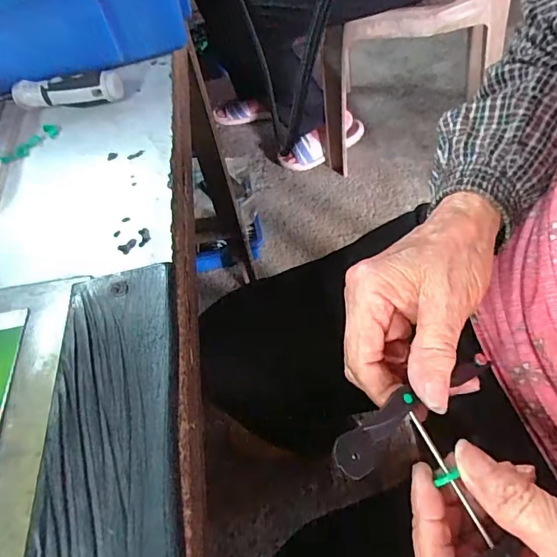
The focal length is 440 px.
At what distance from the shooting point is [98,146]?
29.6cm

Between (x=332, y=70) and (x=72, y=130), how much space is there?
863 mm

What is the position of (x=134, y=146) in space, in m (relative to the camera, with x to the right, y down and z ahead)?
(-0.096, -0.089, 0.289)

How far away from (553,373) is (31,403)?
26.9cm

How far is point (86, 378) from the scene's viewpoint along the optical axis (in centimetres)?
18.1

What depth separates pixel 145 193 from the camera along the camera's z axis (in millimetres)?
259

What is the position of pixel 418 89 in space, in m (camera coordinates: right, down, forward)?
(0.453, -0.610, 1.371)

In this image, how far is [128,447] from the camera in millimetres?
164

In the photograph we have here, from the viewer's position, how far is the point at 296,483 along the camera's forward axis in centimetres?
77.0

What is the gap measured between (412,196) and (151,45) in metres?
0.898

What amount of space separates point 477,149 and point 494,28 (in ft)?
2.914

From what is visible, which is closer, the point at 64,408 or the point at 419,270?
the point at 64,408

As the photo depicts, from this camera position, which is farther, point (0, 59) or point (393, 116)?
point (393, 116)

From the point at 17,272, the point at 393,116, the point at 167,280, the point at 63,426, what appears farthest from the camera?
the point at 393,116

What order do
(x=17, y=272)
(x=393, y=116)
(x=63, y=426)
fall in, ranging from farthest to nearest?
(x=393, y=116)
(x=17, y=272)
(x=63, y=426)

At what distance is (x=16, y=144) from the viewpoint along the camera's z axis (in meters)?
0.306

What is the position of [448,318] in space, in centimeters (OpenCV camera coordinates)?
(8.3, 1.9, 21.5)

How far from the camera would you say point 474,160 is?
0.264m

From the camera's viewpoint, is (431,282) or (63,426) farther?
(431,282)

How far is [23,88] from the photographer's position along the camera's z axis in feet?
1.041

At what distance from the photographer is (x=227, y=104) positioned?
1435 millimetres

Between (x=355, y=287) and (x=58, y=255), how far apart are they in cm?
16.2

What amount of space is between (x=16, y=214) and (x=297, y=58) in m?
0.875
